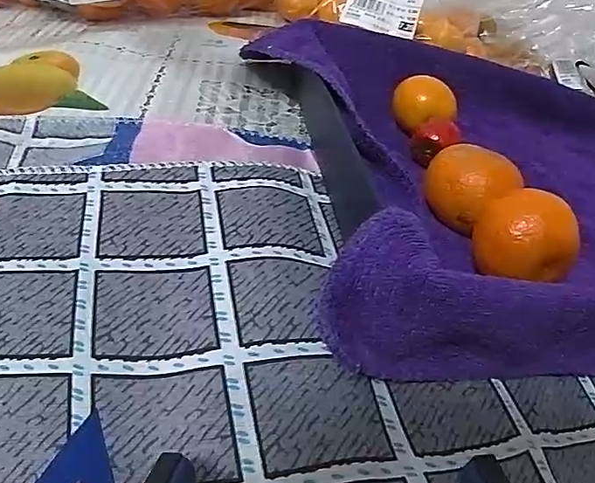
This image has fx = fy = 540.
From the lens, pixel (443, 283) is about 0.136 metres away.
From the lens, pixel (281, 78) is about 0.303 metres away.
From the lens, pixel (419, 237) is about 0.148 metres away.
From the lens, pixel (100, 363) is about 0.138 metres away.
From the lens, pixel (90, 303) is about 0.152 metres away.
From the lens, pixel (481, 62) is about 0.315 metres away.
